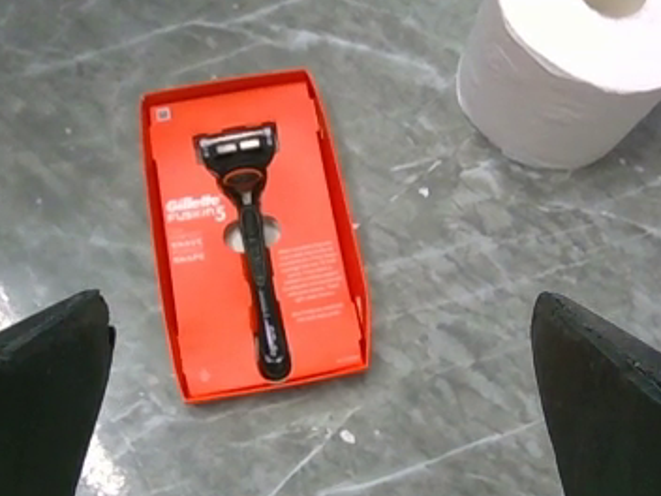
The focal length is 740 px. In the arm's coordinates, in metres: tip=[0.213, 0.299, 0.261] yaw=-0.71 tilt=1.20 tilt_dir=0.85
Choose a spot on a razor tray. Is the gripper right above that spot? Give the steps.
Razor tray: at (329, 279)
Spot straight below the gripper: (323, 407)
Error right in the picture ≈ 0.002 m
Error up in the picture ≈ 0.066 m
Picture right, in the arm's axes = (cos(yaw), sin(yaw)) = (cos(-0.71), sin(-0.71)) = (0.758, -0.652)
Picture up, in the arm's axes = (-sin(yaw), cos(yaw)) = (0.652, 0.758)
Move = error right × picture right + error up × picture up = 0.002 × (0.758, -0.652) + 0.066 × (0.652, 0.758) = (0.045, 0.049) m
Goal = tip + move = (0.213, 0.299) + (0.045, 0.049) = (0.258, 0.348) m
Distance to move = √(0.045² + 0.049²) = 0.067 m
Lined up (within 0.02 m)? 0.067 ≥ 0.02, so no
